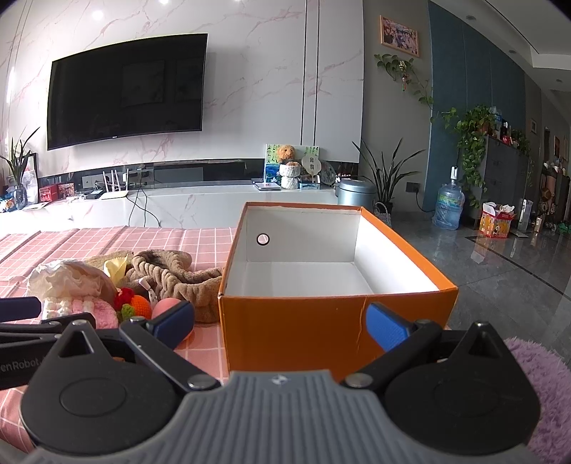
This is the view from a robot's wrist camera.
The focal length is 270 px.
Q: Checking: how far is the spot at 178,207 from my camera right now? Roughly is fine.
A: 1.5 meters
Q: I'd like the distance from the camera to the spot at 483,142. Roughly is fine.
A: 1.9 meters
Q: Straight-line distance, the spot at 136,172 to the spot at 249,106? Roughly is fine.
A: 0.9 meters
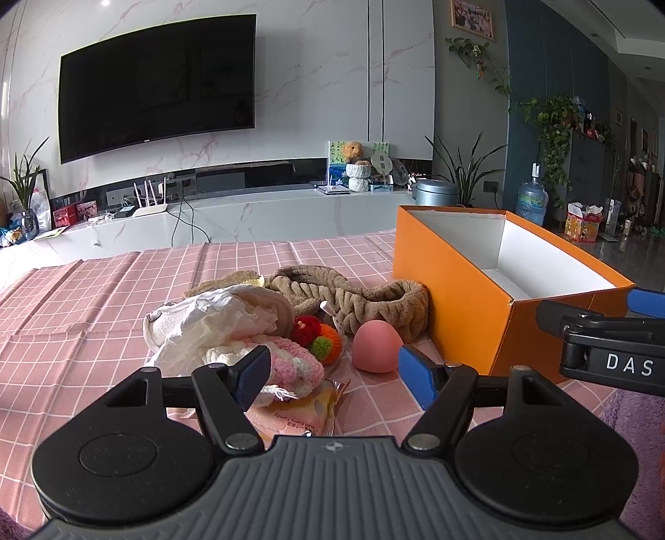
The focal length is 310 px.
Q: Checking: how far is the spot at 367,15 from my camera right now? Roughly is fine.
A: 1.4 meters
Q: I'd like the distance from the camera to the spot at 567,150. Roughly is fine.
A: 1.9 meters
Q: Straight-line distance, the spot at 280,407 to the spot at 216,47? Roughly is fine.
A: 1.7 meters
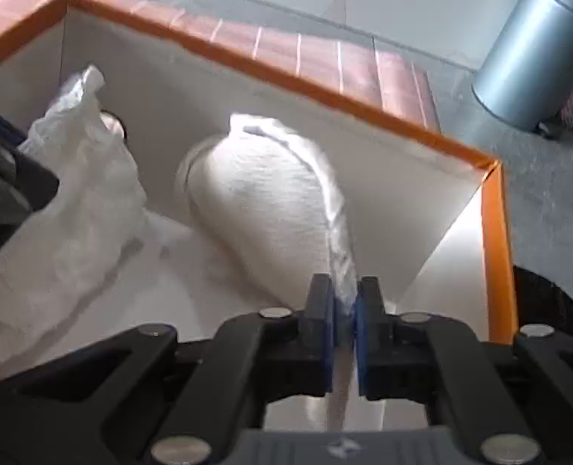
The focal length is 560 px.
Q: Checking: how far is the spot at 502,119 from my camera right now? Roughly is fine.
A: 1.4 meters
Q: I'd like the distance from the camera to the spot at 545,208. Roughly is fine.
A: 1.2 meters
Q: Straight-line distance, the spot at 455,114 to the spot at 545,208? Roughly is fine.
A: 0.3 meters
